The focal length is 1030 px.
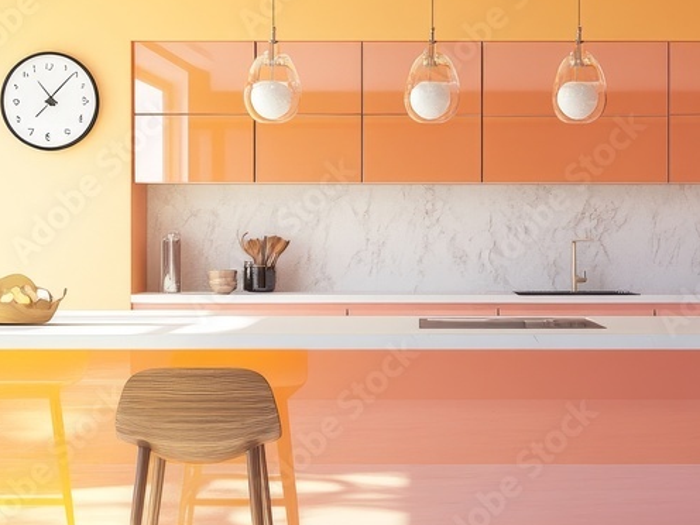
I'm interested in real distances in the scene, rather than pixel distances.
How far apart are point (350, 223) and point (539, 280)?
1.13 meters

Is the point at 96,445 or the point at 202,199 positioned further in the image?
the point at 202,199

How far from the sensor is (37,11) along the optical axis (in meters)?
5.62

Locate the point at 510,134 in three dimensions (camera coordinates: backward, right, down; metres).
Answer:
(-5.50, 0.87, -0.69)

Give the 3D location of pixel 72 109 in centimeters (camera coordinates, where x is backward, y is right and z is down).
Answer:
(-561, -149, -83)

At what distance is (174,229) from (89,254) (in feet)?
1.72

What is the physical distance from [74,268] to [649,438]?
3.41 m

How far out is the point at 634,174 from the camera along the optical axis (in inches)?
214

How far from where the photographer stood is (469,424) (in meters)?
3.38

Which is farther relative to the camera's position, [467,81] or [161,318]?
[467,81]

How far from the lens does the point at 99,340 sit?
3.30m

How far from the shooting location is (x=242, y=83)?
18.2ft

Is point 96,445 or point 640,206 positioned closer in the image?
point 96,445

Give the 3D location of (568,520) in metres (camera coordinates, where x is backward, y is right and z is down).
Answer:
(-3.39, 0.72, 0.85)

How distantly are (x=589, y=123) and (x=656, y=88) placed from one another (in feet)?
1.33

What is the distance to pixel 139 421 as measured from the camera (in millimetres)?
2967

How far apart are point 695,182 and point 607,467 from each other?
2.64 meters

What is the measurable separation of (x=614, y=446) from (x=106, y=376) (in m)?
1.68

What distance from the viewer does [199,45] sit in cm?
555

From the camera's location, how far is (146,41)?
559 cm

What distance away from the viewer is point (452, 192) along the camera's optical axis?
19.3ft
